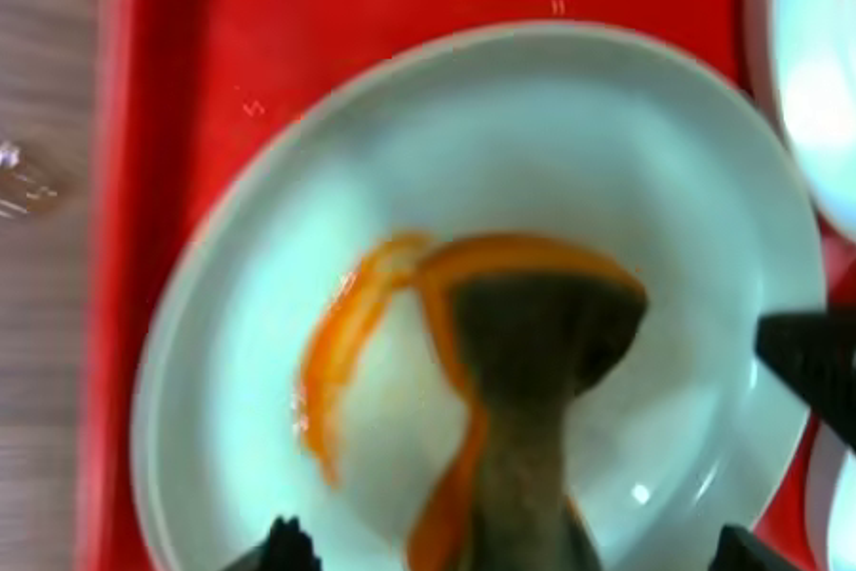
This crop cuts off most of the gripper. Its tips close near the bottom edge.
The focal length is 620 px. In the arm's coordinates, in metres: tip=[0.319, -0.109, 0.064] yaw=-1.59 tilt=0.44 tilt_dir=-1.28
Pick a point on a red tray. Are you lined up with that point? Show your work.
Red tray: pixel (155, 113)
Going straight down, the gripper lands at: (393, 387)
Offset right in the picture ≈ -0.044 m
Offset up in the picture ≈ 0.066 m
Picture right, in the arm's axes = (cos(yaw), sin(yaw)) = (cos(-1.59), sin(-1.59)) = (-0.019, -1.000)
Picture up, in the arm's axes = (-sin(yaw), cos(yaw)) = (1.000, -0.019)
Move = offset right * picture right + offset up * picture up = -0.044 * (-0.019, -1.000) + 0.066 * (1.000, -0.019) = (0.067, 0.043) m
Goal = tip + move = (0.319, -0.109) + (0.067, 0.043) = (0.386, -0.066) m
Distance to move = sqrt(0.067^2 + 0.043^2) = 0.080 m
Lined up (within 0.02 m)? 0.080 >= 0.02, so no
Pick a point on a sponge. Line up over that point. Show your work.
Sponge: pixel (524, 436)
Going straight down, the gripper lands at: (393, 387)
Offset right in the picture ≈ 0.027 m
Offset up in the picture ≈ -0.008 m
Picture right, in the arm's axes = (cos(yaw), sin(yaw)) = (cos(-1.59), sin(-1.59)) = (-0.019, -1.000)
Picture up, in the arm's axes = (-sin(yaw), cos(yaw)) = (1.000, -0.019)
Move = offset right * picture right + offset up * picture up = 0.027 * (-0.019, -1.000) + (-0.008) * (1.000, -0.019) = (-0.009, -0.027) m
Goal = tip + move = (0.319, -0.109) + (-0.009, -0.027) = (0.310, -0.136) m
Distance to move = sqrt((-0.009)^2 + (-0.027)^2) = 0.028 m
Already lined up (within 0.02 m)? 0.028 >= 0.02, so no
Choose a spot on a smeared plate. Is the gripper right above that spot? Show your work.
Smeared plate: pixel (704, 210)
Going straight down, the gripper lands at: (393, 387)
Offset right in the picture ≈ 0.089 m
Offset up in the picture ≈ 0.043 m
Picture right, in the arm's axes = (cos(yaw), sin(yaw)) = (cos(-1.59), sin(-1.59)) = (-0.019, -1.000)
Picture up, in the arm's axes = (-sin(yaw), cos(yaw)) = (1.000, -0.019)
Move = offset right * picture right + offset up * picture up = 0.089 * (-0.019, -1.000) + 0.043 * (1.000, -0.019) = (0.041, -0.090) m
Goal = tip + move = (0.319, -0.109) + (0.041, -0.090) = (0.360, -0.199) m
Distance to move = sqrt(0.041^2 + (-0.090)^2) = 0.099 m
Lined up (within 0.02 m)? 0.099 >= 0.02, so no
